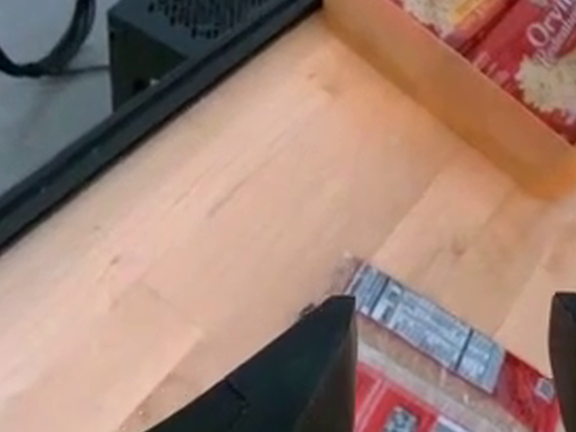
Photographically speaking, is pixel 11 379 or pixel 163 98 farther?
pixel 163 98

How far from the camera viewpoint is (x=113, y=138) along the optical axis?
42.7 cm

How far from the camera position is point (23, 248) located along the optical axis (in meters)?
0.400

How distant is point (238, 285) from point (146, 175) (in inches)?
3.60

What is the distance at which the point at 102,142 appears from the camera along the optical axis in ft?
1.396

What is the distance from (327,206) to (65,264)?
161 mm

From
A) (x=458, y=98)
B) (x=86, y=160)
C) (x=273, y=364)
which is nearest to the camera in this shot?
(x=273, y=364)

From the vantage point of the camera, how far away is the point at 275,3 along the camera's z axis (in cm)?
50.0

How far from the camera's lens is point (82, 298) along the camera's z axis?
39.2 cm

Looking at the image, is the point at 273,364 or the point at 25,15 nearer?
the point at 273,364

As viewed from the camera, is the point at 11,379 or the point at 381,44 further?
the point at 381,44

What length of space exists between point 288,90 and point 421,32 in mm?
103

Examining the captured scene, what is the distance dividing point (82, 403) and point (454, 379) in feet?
0.667

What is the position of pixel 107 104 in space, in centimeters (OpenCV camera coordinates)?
(-35.9, -22.6, 143.7)

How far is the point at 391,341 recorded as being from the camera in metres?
0.394

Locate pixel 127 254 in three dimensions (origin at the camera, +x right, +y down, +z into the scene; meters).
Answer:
(-0.090, 0.022, 0.408)

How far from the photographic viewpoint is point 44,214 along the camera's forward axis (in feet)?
1.345

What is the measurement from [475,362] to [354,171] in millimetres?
153

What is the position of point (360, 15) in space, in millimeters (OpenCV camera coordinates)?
(54, -146, 487)

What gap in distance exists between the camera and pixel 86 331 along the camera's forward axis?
15.09 inches

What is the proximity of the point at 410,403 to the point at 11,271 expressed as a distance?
23.1 cm

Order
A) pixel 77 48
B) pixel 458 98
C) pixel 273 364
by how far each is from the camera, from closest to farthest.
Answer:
pixel 273 364 < pixel 458 98 < pixel 77 48

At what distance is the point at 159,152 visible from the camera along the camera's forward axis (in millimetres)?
445
